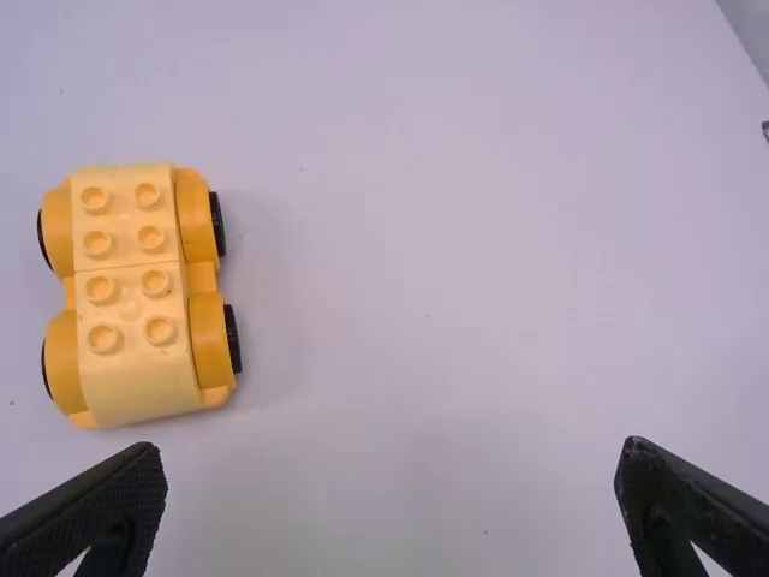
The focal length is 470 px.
With 0.04m more along my pointing direction, would I still be short of the car at [136, 302]? (yes/no)
Answer: yes
Does aligning the hand with the car at [136, 302] involve moving right? (yes/no)
Answer: no
